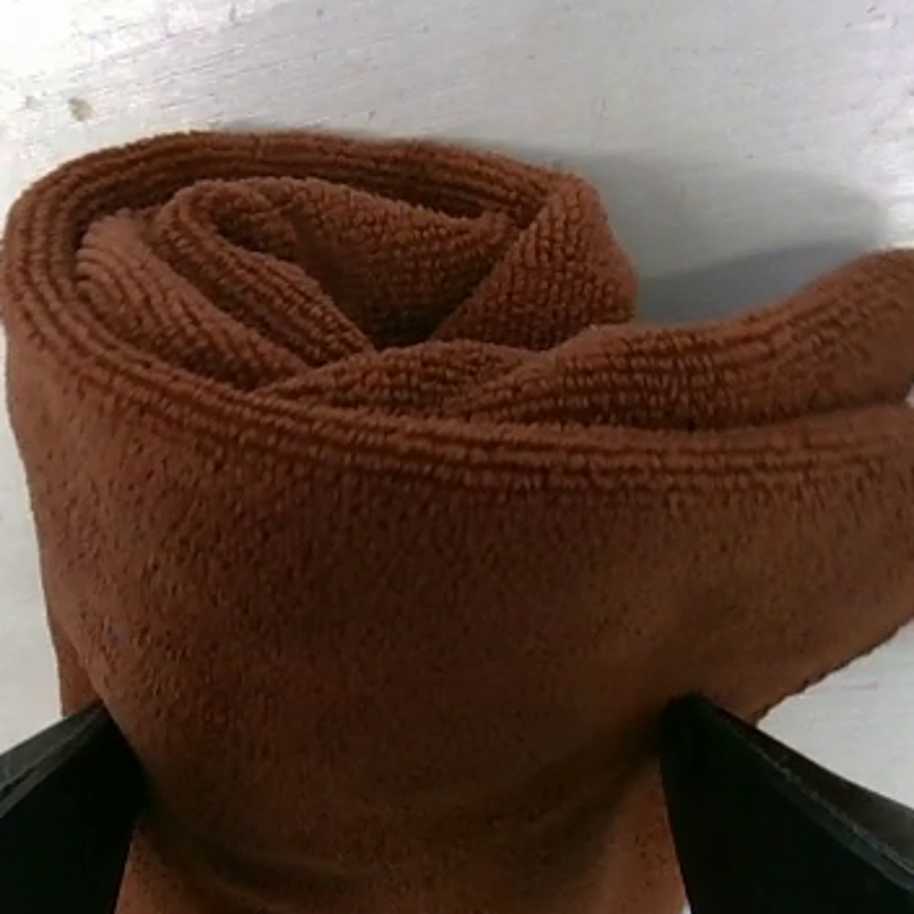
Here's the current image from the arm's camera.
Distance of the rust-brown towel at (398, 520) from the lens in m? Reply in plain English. The camera depth at the rust-brown towel is 0.098 m.
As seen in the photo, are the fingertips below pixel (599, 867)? No.
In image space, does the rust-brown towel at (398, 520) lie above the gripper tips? Yes.
